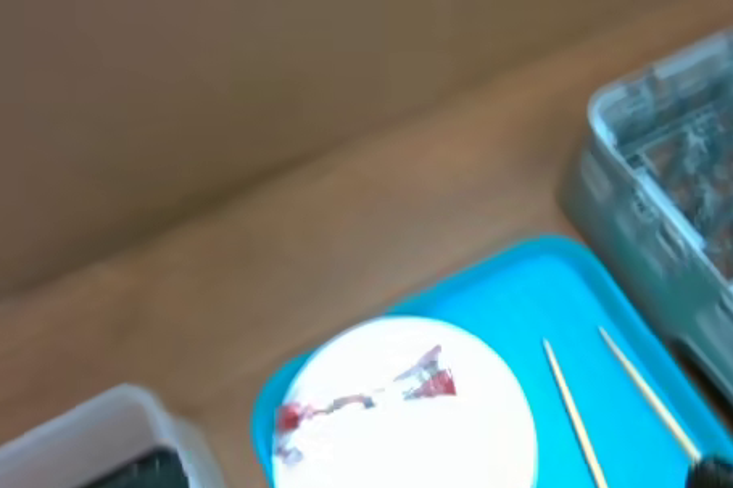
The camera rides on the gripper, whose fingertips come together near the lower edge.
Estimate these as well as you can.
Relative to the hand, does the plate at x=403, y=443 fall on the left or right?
left

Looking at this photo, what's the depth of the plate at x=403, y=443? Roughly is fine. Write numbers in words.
thirty-seven centimetres

